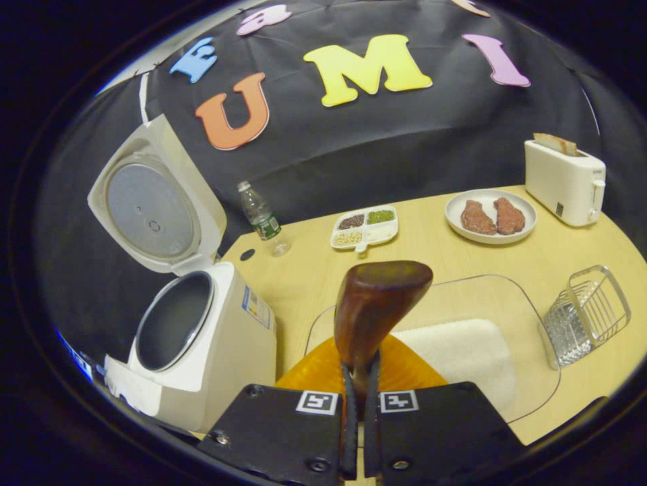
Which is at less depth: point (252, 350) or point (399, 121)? point (252, 350)
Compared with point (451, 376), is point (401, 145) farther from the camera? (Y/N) Y
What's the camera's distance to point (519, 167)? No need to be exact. ~45 cm
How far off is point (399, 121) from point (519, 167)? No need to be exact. ~44 cm
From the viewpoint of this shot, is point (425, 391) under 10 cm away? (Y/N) Y
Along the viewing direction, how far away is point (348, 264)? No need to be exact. ~44 cm
